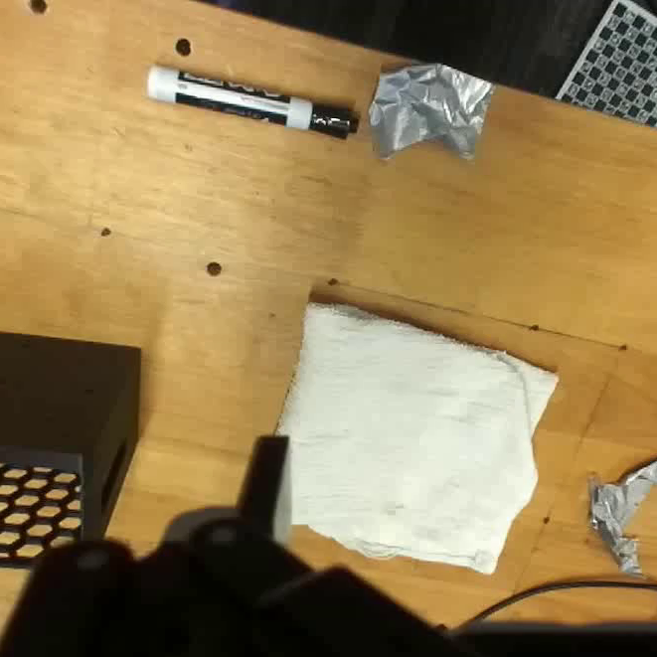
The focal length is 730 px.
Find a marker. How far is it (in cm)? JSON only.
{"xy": [248, 102], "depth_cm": 41.4}
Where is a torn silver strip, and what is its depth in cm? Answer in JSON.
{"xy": [615, 503], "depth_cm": 56.3}
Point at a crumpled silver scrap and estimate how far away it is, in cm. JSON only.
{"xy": [430, 107], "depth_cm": 43.1}
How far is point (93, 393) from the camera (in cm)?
42.7
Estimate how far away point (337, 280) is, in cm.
48.0
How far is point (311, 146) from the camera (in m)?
0.442
